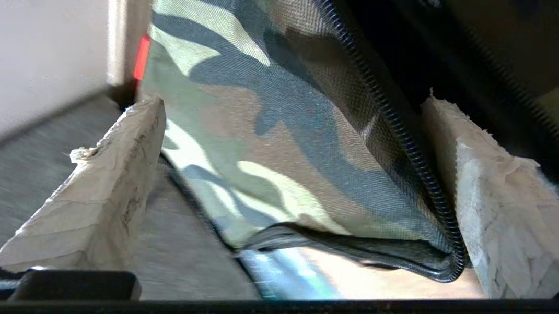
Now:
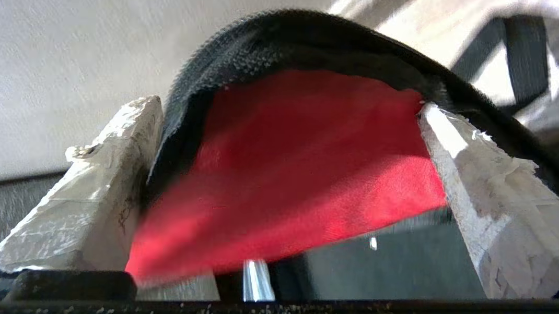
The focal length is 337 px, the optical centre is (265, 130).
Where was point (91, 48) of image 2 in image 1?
out of view
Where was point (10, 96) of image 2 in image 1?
out of view
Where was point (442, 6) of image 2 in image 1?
out of view
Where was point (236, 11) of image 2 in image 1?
out of view
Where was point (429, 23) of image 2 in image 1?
out of view
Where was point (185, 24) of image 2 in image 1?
out of view
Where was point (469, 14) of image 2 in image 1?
out of view
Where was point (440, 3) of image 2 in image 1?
out of view
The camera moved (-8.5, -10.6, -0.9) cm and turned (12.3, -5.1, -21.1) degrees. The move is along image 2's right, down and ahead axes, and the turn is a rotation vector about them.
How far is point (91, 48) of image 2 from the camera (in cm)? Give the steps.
Match in image 1: out of view, so can't triangulate
Depth ~ 31.7 cm
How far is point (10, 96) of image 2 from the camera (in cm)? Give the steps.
Match in image 1: out of view, so can't triangulate
Depth ~ 35.7 cm
